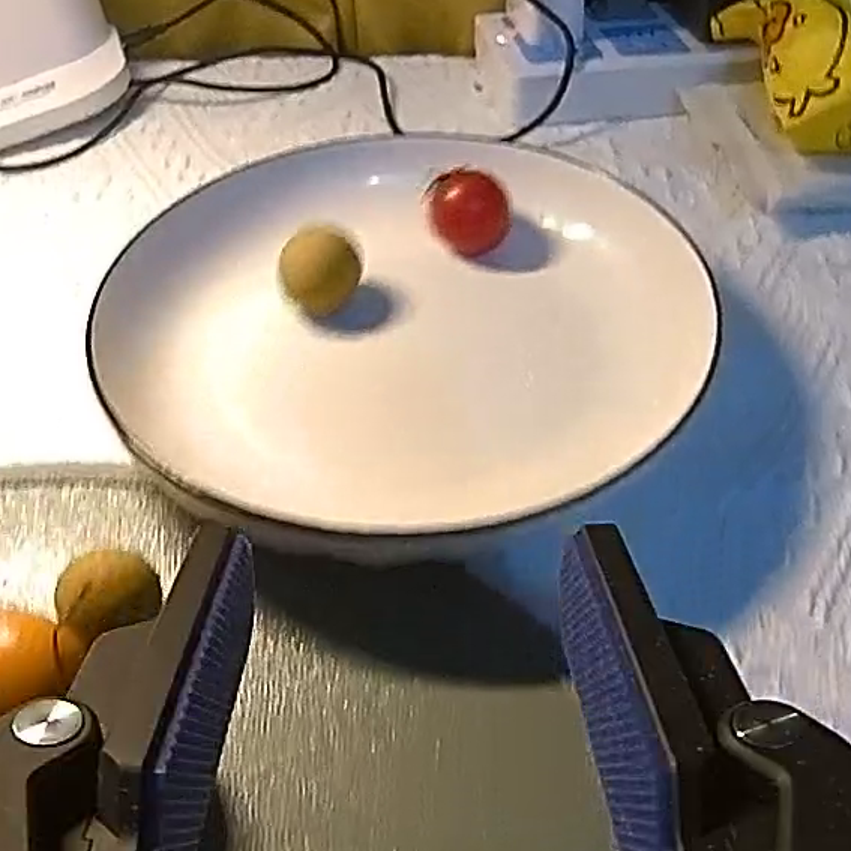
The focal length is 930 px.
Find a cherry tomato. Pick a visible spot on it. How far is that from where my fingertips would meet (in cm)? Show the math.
Where the fingertips would meet: pixel (413, 561), depth ≈ 12.9 cm
Cherry tomato: pixel (463, 201), depth ≈ 29.7 cm
Ahead = object depth - fingertip depth = 29.7 - 12.9 = 16.8 cm
Right of the fingertips ≈ 1.7 cm
Down from the fingertips ≈ -7.0 cm
Distance = √(ahead² + right² + down²) = √(16.8² + 1.7² + (-7.0)²) = 18.3 cm
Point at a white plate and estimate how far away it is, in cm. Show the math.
Pixel: (472, 398)
Opposite edges: (95, 387), (714, 294)
Size in the image = √((714 - 95)² + (387 - 294)²) = 626 px
True size ≈ 17.3 cm
Distance from the camera = focal length × true size / size in the image = 930 × 17.3 / 626 = 25.7 cm
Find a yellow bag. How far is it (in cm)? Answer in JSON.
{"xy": [830, 99], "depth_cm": 31.1}
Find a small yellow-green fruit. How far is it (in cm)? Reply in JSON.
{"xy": [321, 269], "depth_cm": 28.3}
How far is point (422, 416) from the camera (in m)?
0.26
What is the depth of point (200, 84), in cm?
41.3
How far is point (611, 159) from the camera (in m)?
0.36
